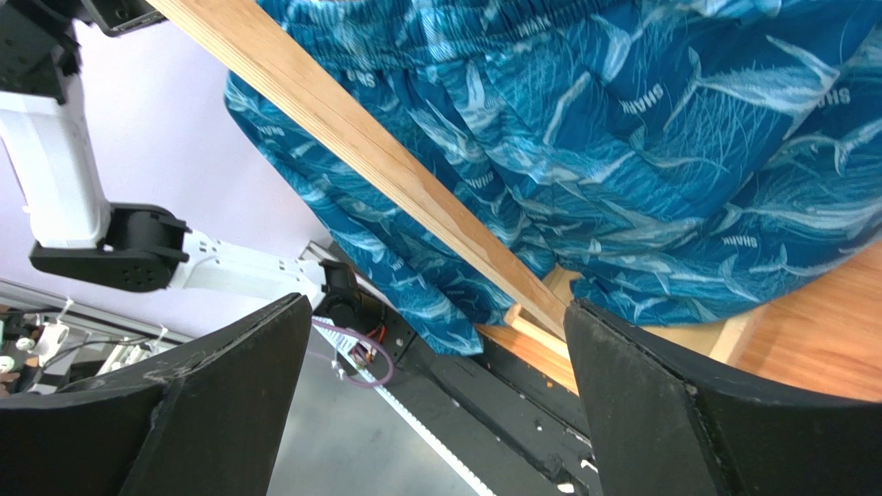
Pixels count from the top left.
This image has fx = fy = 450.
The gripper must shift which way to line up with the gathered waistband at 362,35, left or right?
Left

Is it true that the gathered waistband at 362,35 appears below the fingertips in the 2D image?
No

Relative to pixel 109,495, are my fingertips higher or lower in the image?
Higher

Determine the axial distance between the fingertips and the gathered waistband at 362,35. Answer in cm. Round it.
16 centimetres

